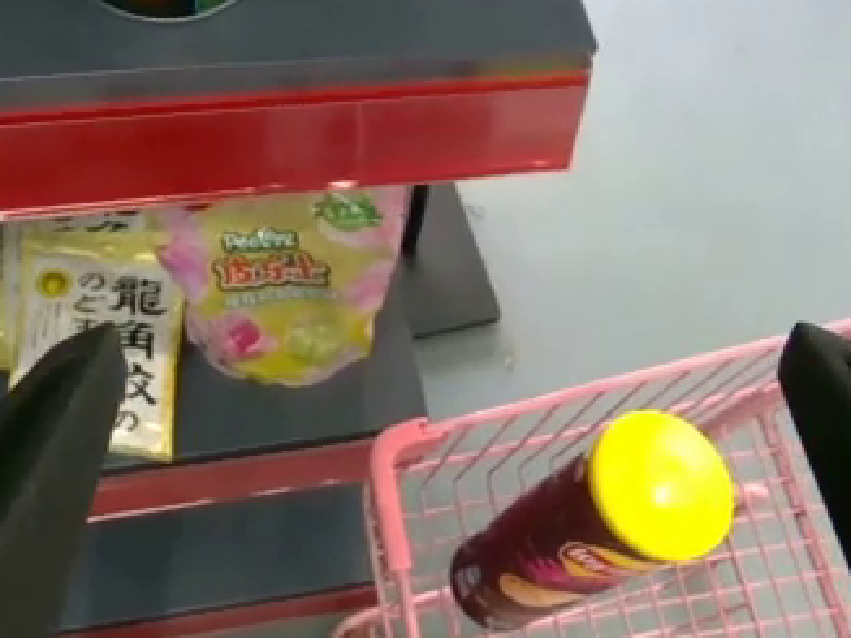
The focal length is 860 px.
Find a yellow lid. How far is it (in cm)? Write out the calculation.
Location: (659, 477)
Edges: (605, 430), (717, 543)
Apparent size = √((717 − 605)² + (543 − 430)²) = 159 px
Actual size ≈ 6.8 cm
Depth = focal length × actual size / apparent size = 860 × 6.8 / 159 = 36.8 cm
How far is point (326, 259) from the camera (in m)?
0.58
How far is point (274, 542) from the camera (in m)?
1.03
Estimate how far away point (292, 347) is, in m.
0.65
